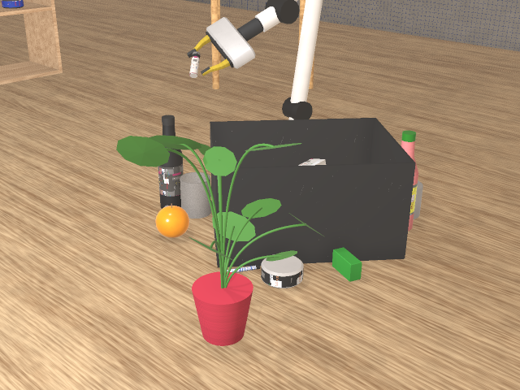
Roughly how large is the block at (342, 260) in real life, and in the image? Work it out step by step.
Physical size: about 7.3 cm
Opposite edges: (333, 253), (360, 275)
Size in the image = sqrt((360 - 333)^2 + (275 - 253)^2) = 35 px
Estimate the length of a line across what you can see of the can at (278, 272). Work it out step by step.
Physical size: about 8.2 cm
Opposite edges: (261, 272), (302, 272)
Size in the image = 302 - 261 = 41 px
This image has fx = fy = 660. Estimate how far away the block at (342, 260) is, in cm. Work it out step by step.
Depth = focal length * physical size / size in the image = 660 * 7.3 / 35 = 137.7 cm
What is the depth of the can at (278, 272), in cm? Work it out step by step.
Depth = focal length * physical size / size in the image = 660 * 8.2 / 41 = 132.0 cm
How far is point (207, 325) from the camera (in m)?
1.105
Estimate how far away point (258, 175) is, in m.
1.286
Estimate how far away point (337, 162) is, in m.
1.614
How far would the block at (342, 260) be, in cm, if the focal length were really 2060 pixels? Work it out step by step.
Depth = focal length * physical size / size in the image = 2060 * 7.3 / 35 = 429.7 cm
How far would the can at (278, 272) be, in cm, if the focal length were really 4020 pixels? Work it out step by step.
Depth = focal length * physical size / size in the image = 4020 * 8.2 / 41 = 804.0 cm
